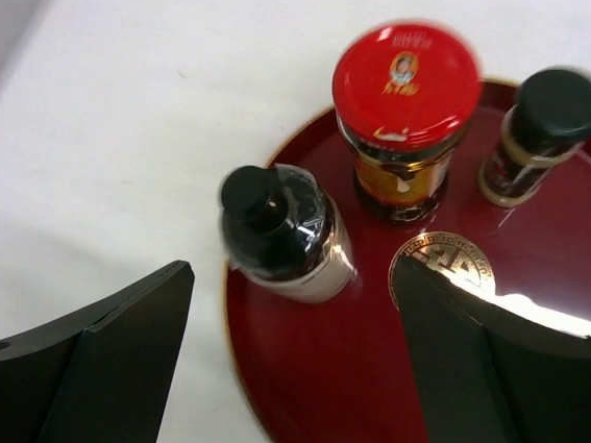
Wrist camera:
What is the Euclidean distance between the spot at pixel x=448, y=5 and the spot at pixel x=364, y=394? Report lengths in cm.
32.1 cm

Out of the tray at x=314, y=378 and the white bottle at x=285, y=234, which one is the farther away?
the tray

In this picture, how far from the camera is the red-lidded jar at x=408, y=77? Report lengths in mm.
178 mm

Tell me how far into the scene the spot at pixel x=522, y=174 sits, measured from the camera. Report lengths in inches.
9.3 in

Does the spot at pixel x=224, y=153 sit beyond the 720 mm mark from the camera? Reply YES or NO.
NO

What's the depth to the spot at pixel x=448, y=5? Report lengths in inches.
13.5 in

